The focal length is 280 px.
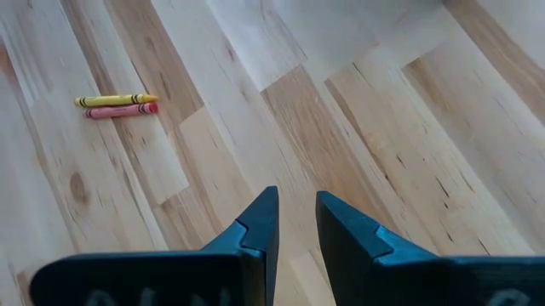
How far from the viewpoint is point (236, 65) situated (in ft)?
0.72

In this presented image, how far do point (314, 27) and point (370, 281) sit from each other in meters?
0.19

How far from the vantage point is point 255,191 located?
0.685 ft

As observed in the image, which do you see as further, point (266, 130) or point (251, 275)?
point (266, 130)

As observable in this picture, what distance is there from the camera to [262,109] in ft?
0.69

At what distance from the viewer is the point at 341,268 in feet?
0.26

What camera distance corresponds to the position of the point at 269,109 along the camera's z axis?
21.0 centimetres

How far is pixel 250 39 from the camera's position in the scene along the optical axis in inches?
8.60

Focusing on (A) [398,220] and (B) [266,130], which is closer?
(A) [398,220]

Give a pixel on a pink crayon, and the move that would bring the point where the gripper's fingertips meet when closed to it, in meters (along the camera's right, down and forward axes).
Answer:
[123, 111], offset (-0.147, -0.055, 0.134)

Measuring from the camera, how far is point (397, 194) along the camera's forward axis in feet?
0.59

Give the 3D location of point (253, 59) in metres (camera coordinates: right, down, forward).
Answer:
(-0.019, -0.074, 0.217)

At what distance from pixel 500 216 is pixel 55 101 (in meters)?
0.39

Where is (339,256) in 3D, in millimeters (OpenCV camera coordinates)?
(18, 30, 79)

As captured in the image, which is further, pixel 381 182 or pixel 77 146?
pixel 77 146

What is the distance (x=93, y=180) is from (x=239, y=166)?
0.492 feet

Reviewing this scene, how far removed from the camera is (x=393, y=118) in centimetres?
18.4

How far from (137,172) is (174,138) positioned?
0.05 metres
